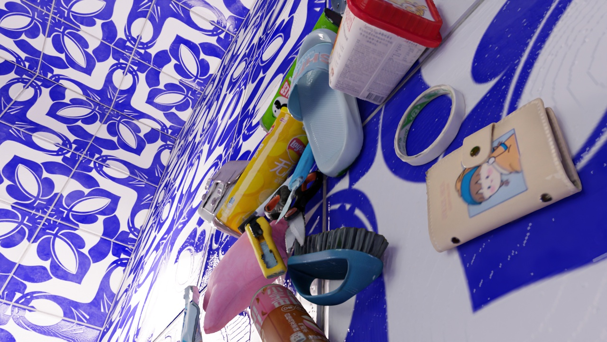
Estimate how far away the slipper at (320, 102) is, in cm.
61.6
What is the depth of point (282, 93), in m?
0.716
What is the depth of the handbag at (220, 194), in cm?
84.6
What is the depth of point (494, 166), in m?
0.319
